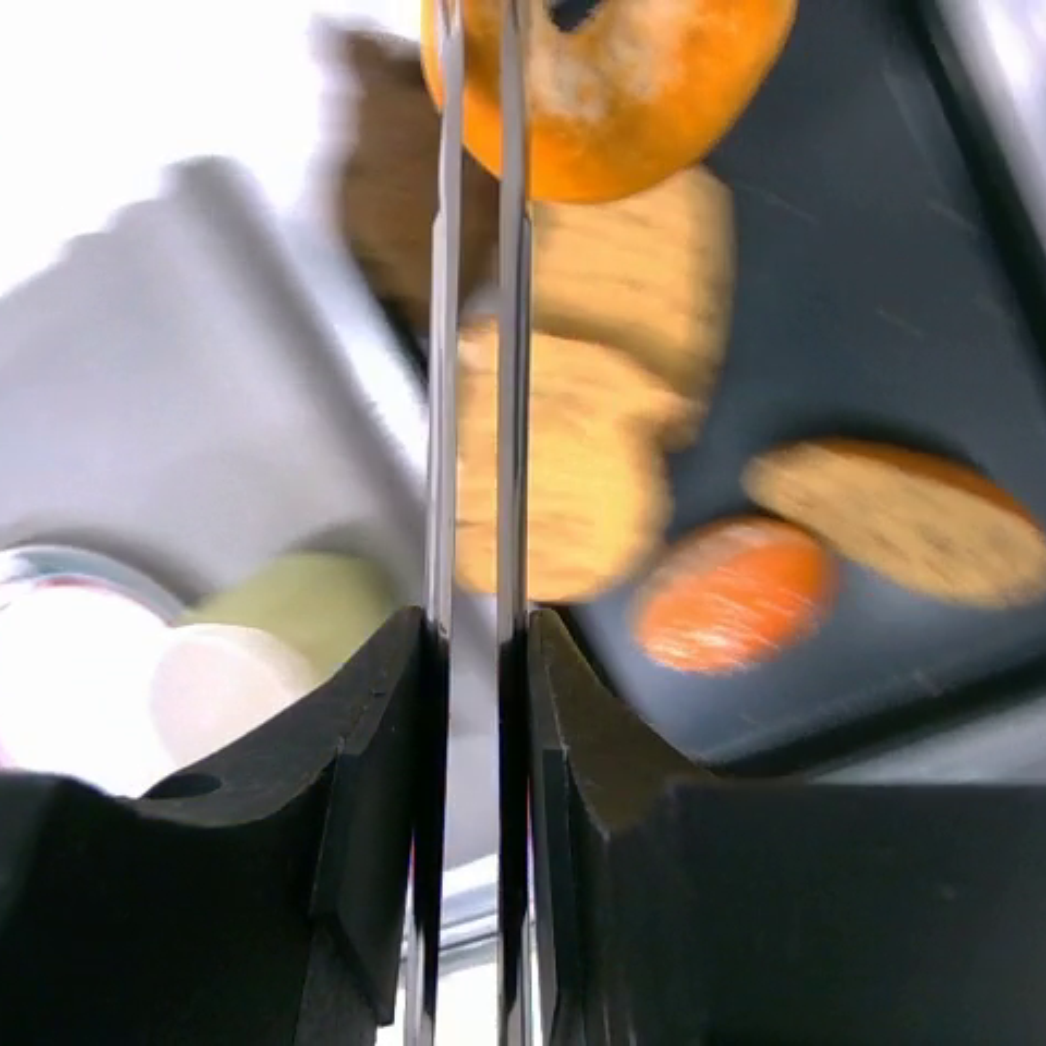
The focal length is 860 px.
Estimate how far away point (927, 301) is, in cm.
33.7
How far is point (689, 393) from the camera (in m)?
0.35
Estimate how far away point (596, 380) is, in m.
0.33
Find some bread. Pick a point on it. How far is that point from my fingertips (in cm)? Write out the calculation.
Where the fingertips would meet: at (476, 627), depth ≈ 14.9 cm
Bread: at (922, 521), depth ≈ 33.3 cm
Ahead = object depth − fingertip depth = 33.3 − 14.9 = 18.4 cm
Right of the fingertips ≈ 16.7 cm
Down from the fingertips ≈ -1.7 cm
Straight-line distance = √(ahead² + right² + down²) = √(18.4² + 16.7² + (-1.7)²) = 24.9 cm
